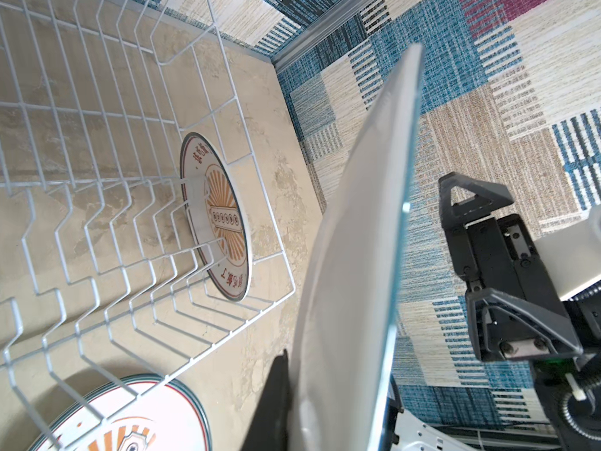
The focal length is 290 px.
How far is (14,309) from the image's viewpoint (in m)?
0.279

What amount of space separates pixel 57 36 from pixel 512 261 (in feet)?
1.857

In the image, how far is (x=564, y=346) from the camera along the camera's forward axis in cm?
20.4

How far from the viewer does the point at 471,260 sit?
0.277 m

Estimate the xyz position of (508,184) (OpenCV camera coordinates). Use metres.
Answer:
(0.428, -0.080, 0.582)

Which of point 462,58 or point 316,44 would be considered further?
point 316,44

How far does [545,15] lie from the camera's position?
49.8cm

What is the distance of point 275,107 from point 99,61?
391 millimetres

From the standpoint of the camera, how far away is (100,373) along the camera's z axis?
321mm

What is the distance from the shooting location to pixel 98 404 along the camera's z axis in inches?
11.70

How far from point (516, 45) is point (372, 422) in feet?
2.351

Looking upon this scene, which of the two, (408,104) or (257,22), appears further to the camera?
(257,22)

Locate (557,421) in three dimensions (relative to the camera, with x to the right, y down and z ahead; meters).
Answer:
(0.276, 0.195, 0.318)

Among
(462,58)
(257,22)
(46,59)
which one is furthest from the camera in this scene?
(257,22)

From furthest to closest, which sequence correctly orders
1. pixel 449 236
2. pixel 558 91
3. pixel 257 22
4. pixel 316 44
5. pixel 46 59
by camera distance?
pixel 316 44 > pixel 257 22 > pixel 558 91 > pixel 46 59 > pixel 449 236

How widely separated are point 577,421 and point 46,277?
0.565 meters

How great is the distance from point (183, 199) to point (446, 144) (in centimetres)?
55.2

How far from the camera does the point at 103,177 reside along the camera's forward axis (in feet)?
1.202

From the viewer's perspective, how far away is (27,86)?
32.5 centimetres

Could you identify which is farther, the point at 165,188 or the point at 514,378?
the point at 514,378

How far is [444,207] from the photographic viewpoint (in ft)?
0.904

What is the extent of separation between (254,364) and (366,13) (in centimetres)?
74.5

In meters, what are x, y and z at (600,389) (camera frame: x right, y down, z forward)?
(0.307, 0.156, 0.300)
